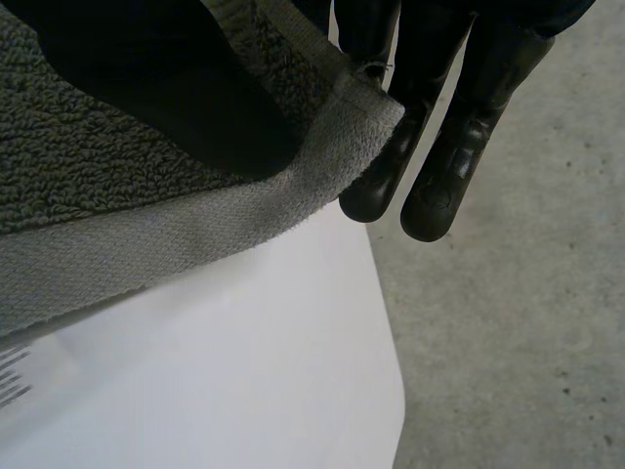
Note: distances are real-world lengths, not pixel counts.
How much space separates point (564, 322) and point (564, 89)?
28.6cm

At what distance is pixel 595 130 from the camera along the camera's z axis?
442 mm

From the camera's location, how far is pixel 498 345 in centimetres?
51.6

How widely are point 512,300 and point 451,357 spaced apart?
0.381 ft

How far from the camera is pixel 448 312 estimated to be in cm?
53.5

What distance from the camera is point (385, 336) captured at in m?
0.532

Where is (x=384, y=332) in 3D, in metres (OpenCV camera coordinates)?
(0.104, 0.141, 0.534)

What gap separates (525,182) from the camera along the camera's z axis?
47.6 centimetres

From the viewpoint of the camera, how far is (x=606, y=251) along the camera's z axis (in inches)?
17.87

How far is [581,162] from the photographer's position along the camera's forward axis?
0.451 meters

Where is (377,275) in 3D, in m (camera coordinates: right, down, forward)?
(0.099, 0.063, 0.558)

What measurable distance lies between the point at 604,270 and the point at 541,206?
103 mm

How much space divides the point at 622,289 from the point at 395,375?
0.299 m

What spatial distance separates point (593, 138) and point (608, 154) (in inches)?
1.01

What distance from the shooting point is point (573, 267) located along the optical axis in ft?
1.539

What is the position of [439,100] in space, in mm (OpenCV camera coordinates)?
(171, -172, 502)

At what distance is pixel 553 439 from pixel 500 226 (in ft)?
0.963

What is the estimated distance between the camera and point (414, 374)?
1.857 feet
